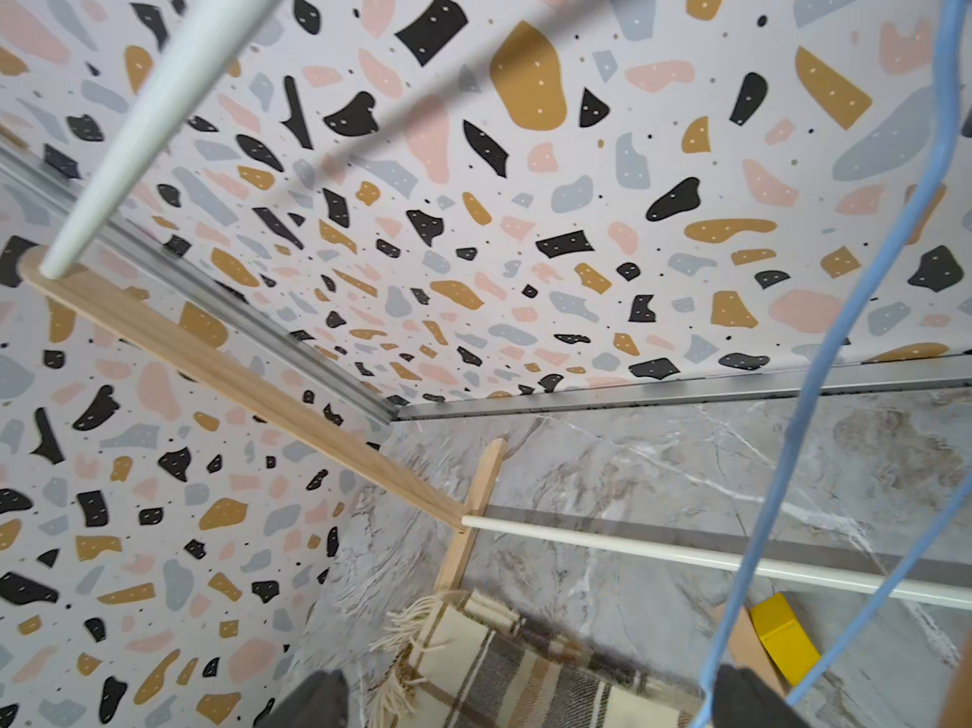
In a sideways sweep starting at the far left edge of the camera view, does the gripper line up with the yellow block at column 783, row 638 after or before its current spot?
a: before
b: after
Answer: b: after
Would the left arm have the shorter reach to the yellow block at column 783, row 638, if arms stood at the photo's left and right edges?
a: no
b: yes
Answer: a: no
